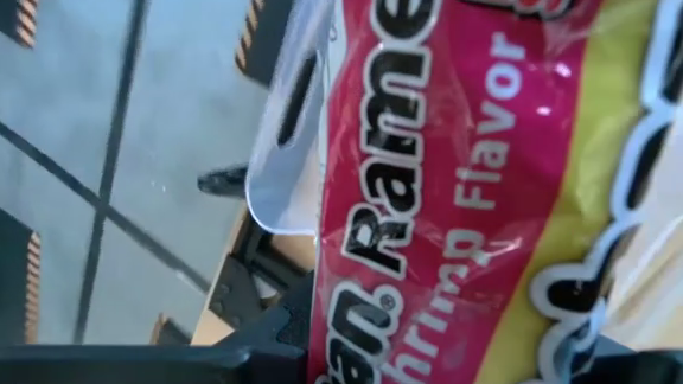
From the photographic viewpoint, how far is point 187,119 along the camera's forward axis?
143.5cm

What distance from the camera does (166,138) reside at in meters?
1.50

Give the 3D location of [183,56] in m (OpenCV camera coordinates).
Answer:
(-0.562, -0.482, 1.392)

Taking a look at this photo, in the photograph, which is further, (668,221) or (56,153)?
(56,153)

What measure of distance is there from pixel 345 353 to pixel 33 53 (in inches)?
89.57

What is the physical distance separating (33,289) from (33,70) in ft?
3.88

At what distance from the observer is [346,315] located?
0.203 ft

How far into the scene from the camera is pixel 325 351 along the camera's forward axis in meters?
0.06

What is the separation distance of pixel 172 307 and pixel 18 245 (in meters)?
1.15

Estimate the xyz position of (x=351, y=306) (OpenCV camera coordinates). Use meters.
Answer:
(0.002, 0.018, 0.061)

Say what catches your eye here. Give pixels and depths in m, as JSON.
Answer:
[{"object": "shrimp-flavor packet", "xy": [449, 209], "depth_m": 0.055}]

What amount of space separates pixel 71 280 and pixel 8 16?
4.105 feet

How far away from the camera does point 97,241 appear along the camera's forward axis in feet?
5.93

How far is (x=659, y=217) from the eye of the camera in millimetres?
199

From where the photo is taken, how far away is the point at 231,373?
3.5 centimetres

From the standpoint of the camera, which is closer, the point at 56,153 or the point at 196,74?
the point at 196,74

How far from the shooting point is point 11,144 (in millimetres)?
1978

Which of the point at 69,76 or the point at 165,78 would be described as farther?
the point at 69,76
